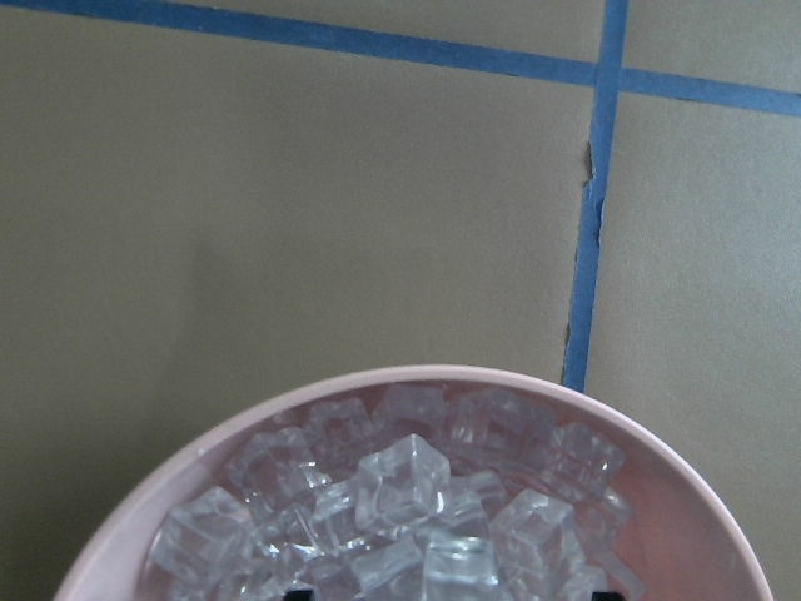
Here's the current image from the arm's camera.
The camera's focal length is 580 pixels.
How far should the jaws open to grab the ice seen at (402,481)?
Around 3.0cm, I'd say.

